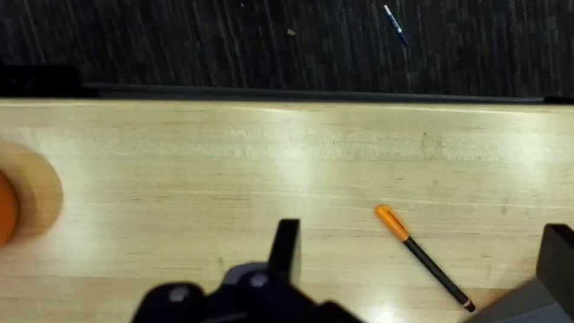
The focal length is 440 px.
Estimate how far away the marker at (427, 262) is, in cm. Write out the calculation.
Actual size ≈ 14.7 cm
Edges: (377, 205), (471, 312)
Size in pixels = sqrt((471 - 377)^2 + (312 - 205)^2) = 142 px
Distance from the camera = focal length * actual size / size in pixels = 440 * 14.7 / 142 = 45.5 cm
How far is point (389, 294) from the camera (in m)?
0.454
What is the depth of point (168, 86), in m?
1.257
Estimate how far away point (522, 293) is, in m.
0.439
